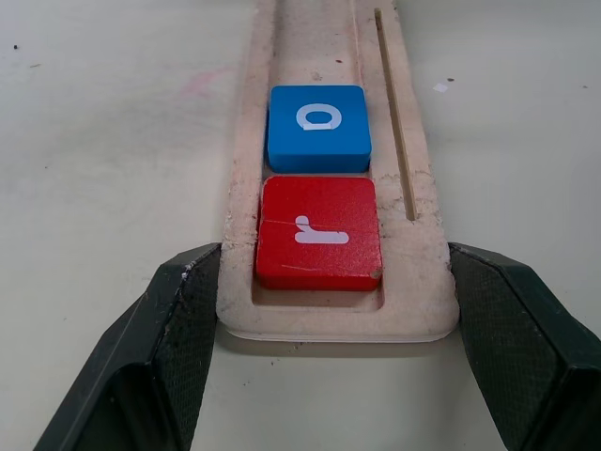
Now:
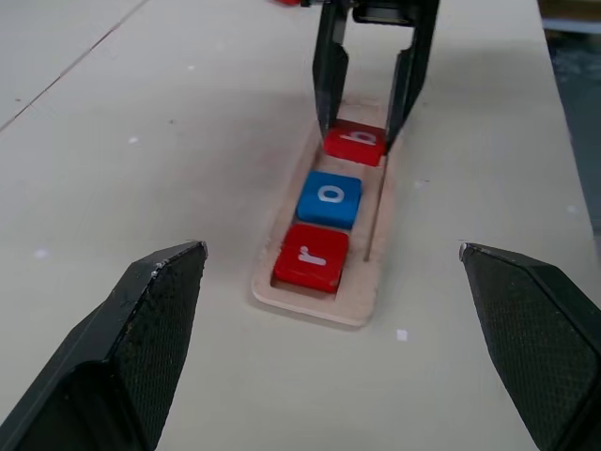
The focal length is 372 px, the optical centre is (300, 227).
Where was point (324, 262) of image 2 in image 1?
[346, 238]
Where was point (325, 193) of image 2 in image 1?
[308, 117]
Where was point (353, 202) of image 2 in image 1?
[361, 124]
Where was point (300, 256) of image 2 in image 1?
[300, 237]
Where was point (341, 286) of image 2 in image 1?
[387, 274]
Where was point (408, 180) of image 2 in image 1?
[424, 81]
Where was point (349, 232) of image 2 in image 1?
[369, 175]
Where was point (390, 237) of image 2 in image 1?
[431, 171]
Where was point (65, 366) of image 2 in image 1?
on the gripper
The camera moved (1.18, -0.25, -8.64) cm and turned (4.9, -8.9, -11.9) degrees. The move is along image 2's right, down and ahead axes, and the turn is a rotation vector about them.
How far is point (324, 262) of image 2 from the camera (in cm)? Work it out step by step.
Same point in image 1: (346, 238)
Lens distortion: small
Without the rotation = (346, 238) rotated by (-4.9, 8.9, 11.9) degrees = (400, 286)
Parallax in x = 400 − 324 = 76 px
Pixels from centre = 400 − 300 = 100 px
Depth = (focal length × move right − pixels from centre × move ahead) ÷ parallax = (372 × 1.18 − 100 × (-8.64)) ÷ 76 = (438.96 − (-864)) ÷ 76 = 1302.96 ÷ 76 = 17.1 cm
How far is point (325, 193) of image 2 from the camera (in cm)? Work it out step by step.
Same point in image 1: (308, 117)
Lens distortion: small
Without the rotation = (308, 117) rotated by (-4.9, 8.9, 11.9) degrees = (385, 159)
Parallax in x = 385 − 325 = 60 px
Pixels from centre = 385 − 300 = 85 px
Depth = (focal length × move right − pixels from centre × move ahead) ÷ parallax = (372 × 1.18 − 85 × (-8.64)) ÷ 60 = (438.96 − (-734.4)) ÷ 60 = 1173.36 ÷ 60 = 19.6 cm
